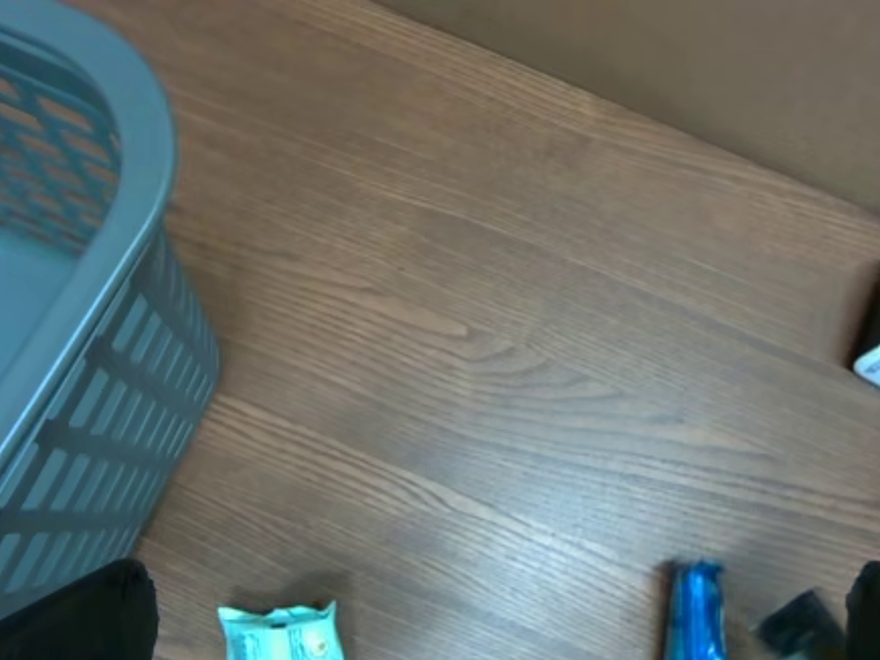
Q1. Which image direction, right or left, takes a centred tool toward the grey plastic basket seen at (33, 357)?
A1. Left.

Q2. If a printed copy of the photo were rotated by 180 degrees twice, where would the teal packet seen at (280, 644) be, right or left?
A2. Left.

